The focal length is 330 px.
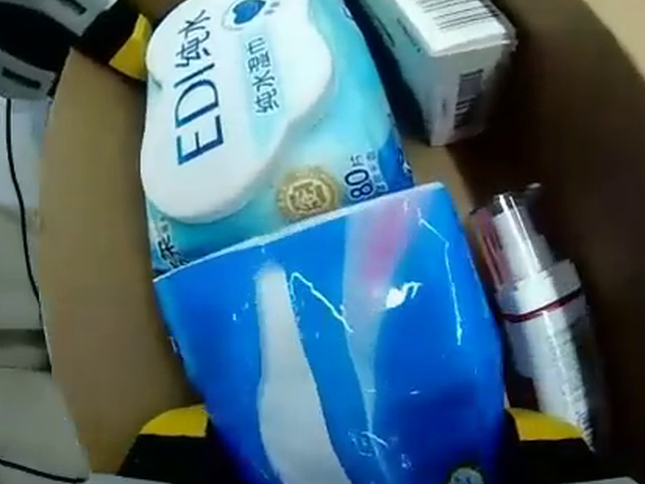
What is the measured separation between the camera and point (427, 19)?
2.88 inches

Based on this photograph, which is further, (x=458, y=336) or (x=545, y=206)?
(x=545, y=206)

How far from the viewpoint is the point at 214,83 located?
9.5cm

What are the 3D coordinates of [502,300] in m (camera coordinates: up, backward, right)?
(-0.018, -0.094, 0.058)

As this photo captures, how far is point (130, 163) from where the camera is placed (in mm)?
124

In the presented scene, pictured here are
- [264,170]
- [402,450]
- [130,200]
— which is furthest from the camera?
[130,200]

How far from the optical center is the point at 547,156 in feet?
0.268

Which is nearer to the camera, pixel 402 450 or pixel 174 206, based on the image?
pixel 402 450

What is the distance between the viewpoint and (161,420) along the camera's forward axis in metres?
0.084

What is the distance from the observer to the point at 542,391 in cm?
8.1

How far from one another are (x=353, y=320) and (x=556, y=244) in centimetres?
7.4

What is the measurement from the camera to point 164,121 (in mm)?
99

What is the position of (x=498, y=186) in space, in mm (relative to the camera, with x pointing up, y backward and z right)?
(24, -118, 71)

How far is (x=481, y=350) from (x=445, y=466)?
3.3 cm

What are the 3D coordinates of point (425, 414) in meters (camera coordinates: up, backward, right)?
(-0.041, -0.068, 0.024)

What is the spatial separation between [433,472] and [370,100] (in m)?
0.105

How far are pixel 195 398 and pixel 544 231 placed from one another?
0.140 metres

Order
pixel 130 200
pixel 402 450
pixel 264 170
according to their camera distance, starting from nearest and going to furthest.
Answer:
pixel 402 450
pixel 264 170
pixel 130 200

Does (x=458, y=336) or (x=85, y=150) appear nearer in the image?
(x=458, y=336)

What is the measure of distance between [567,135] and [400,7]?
0.060m

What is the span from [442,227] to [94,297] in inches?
4.15

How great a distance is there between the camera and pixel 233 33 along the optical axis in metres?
0.098

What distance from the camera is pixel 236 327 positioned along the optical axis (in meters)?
0.079
